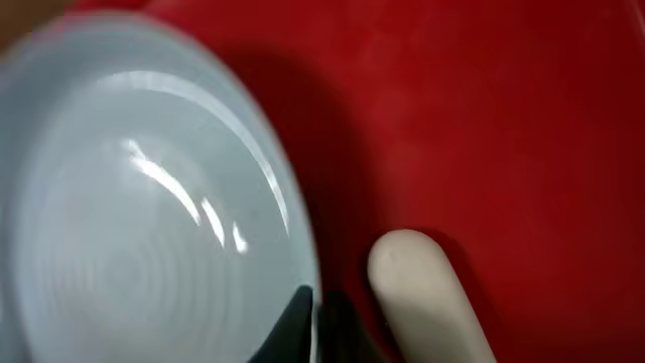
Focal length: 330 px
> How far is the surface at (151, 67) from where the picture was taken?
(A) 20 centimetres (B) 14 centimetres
B
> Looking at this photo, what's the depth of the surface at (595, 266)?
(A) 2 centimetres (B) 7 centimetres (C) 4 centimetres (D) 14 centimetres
B
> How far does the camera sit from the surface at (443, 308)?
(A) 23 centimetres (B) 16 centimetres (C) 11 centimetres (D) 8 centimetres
D
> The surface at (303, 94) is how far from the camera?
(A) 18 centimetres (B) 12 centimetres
B
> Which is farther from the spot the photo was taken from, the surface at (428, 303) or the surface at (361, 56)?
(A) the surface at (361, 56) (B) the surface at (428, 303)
A
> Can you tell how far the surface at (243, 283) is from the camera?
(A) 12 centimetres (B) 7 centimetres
A
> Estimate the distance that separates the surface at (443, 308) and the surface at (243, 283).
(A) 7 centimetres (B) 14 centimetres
A
